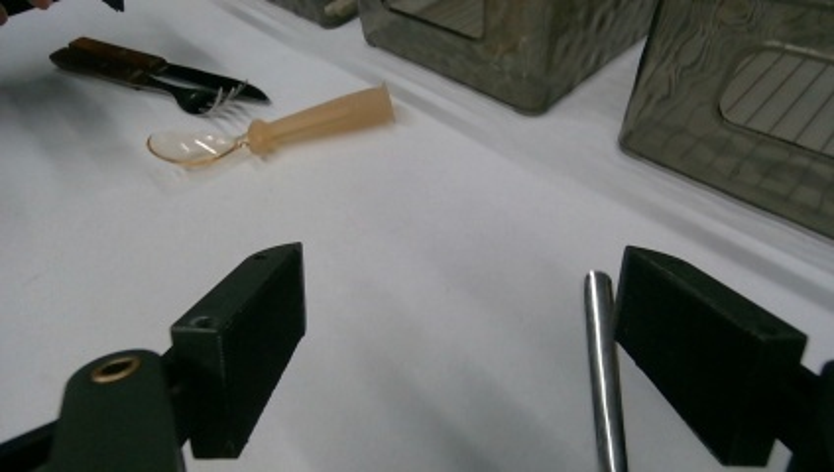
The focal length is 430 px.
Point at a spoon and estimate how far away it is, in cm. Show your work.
Pixel: (360, 111)
Endpoints: (156, 155), (389, 106)
Size in the image = sqrt((389 - 156)^2 + (155 - 106)^2) = 238 px
Real size: about 13.7 cm
Depth = focal length * real size / size in the image = 430 * 13.7 / 238 = 24.8 cm
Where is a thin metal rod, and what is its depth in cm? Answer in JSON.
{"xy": [598, 280], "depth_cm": 15.9}
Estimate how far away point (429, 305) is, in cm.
16.1
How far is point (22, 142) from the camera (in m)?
0.268
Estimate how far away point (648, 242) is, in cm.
16.7
